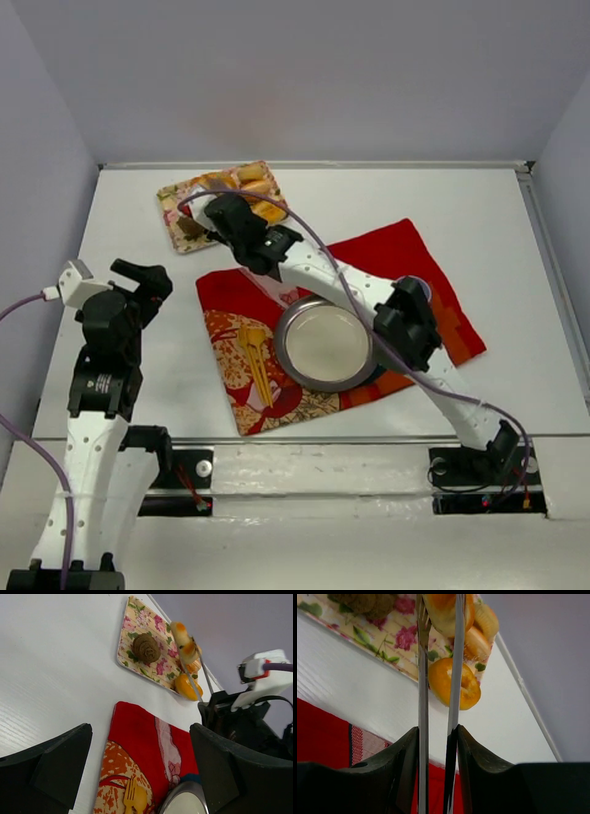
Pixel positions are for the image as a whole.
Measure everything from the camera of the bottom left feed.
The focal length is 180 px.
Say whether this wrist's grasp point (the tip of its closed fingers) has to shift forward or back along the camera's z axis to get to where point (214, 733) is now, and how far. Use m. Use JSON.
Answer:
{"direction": "back", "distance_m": 0.035}

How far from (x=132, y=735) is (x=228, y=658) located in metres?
0.47

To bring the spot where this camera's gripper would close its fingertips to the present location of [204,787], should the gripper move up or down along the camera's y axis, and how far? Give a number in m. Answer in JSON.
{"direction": "down", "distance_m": 0.037}

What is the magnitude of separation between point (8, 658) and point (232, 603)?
1.781ft

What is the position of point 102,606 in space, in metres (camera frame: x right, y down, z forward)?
(-0.103, -0.227, 0.406)

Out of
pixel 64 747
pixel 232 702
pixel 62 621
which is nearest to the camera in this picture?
pixel 64 747

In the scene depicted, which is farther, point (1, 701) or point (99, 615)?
point (99, 615)

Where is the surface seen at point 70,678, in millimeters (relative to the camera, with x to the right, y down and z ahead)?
(-139, -50, 322)

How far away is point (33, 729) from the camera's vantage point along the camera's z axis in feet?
0.88

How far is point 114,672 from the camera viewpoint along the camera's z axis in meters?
0.39

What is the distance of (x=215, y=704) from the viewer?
25.2 cm

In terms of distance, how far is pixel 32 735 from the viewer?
0.27 metres

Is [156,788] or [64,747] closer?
[64,747]

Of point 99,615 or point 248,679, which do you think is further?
point 99,615

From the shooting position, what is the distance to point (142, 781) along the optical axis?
14.46 inches

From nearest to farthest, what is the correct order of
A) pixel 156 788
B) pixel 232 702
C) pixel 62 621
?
1. pixel 232 702
2. pixel 62 621
3. pixel 156 788

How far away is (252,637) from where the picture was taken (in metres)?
0.54

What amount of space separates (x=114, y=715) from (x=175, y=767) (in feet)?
0.67

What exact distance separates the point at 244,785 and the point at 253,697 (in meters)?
0.19

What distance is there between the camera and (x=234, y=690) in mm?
730

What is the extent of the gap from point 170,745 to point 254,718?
0.772 feet

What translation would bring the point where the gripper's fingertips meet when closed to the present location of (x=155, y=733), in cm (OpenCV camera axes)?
(2.5, 4.7, 26.7)

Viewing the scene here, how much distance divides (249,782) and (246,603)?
22.24 inches

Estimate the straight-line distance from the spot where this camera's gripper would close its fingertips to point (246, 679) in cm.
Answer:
14.9

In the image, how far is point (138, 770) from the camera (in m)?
0.37

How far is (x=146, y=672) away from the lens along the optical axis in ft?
1.49

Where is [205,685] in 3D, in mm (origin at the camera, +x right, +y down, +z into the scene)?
(206, -74, 639)
